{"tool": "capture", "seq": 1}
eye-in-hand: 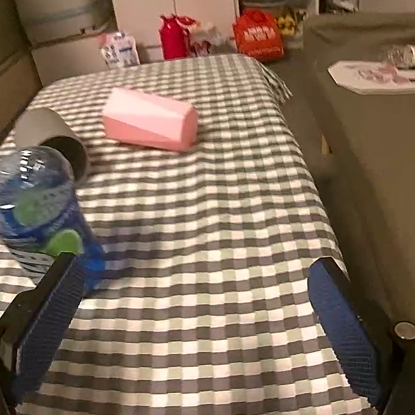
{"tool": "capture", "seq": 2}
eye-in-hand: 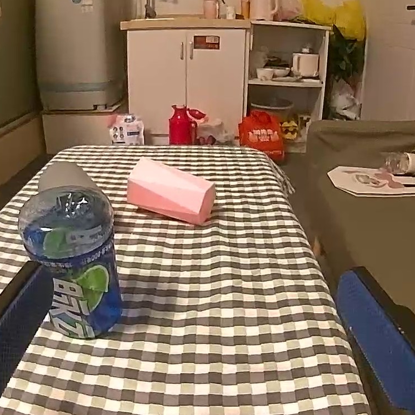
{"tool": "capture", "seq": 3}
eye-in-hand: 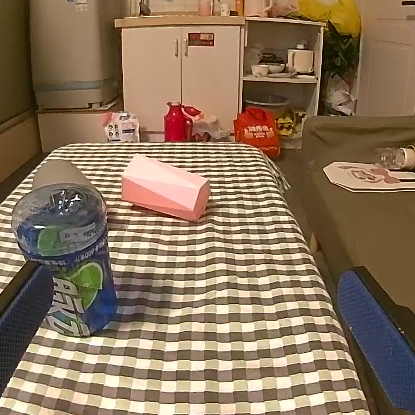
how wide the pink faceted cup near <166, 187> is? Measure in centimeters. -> 5.8 cm
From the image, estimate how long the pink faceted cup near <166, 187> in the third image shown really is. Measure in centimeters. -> 10.7 cm
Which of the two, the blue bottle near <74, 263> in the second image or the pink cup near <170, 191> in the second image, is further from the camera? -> the pink cup
